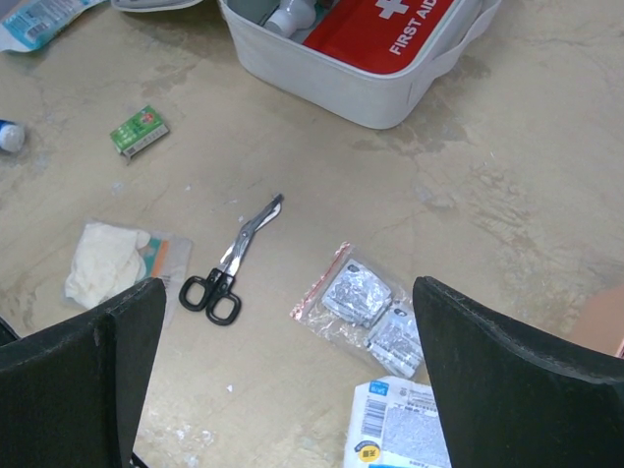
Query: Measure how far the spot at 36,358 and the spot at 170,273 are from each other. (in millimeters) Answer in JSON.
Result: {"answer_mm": 361}
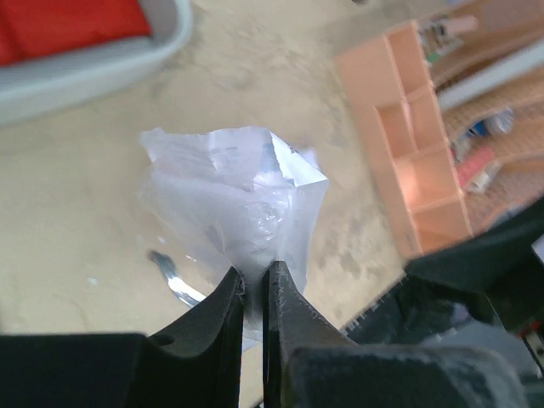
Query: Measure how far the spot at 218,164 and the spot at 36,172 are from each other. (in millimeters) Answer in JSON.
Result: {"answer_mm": 232}
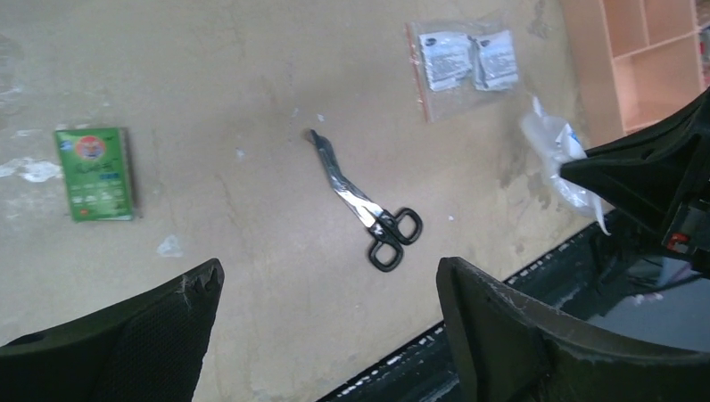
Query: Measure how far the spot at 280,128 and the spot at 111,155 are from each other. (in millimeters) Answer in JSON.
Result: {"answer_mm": 117}
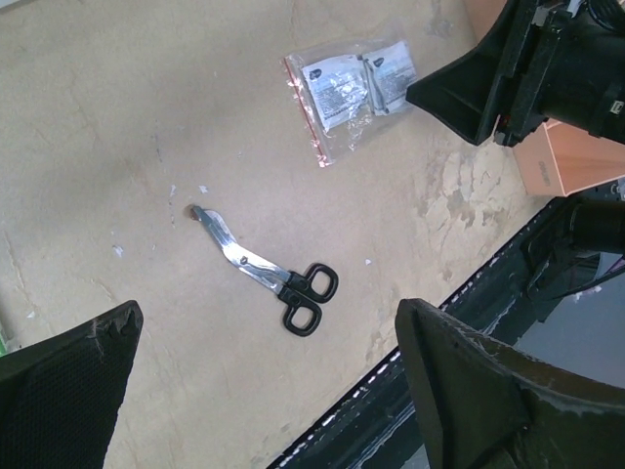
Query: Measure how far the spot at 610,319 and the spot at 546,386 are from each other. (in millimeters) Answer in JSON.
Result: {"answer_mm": 673}
